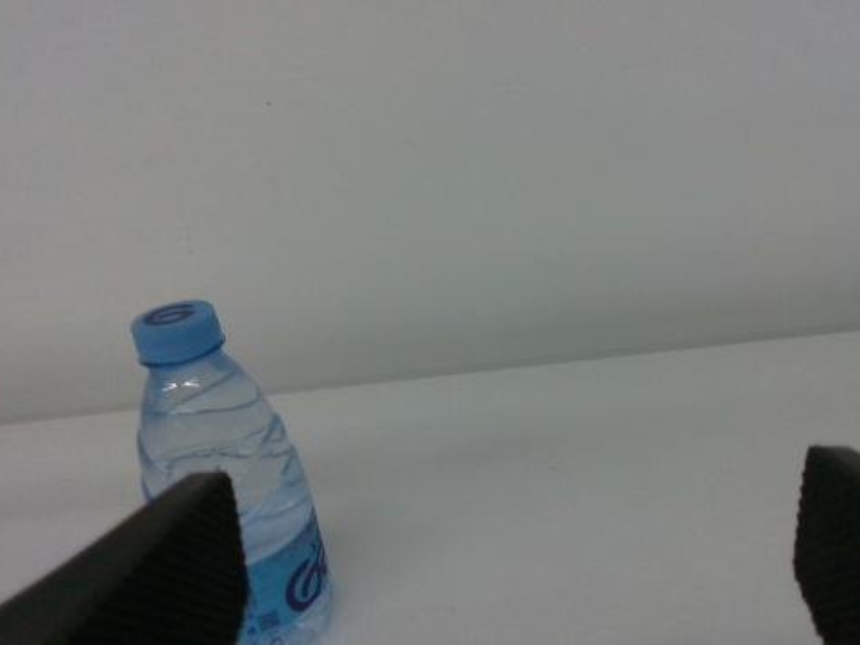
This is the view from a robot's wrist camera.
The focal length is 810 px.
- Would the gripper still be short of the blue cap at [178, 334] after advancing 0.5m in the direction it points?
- No
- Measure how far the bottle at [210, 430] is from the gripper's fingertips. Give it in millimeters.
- Around 236mm, I'd say.
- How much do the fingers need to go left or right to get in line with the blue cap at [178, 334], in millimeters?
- 131mm to the left.
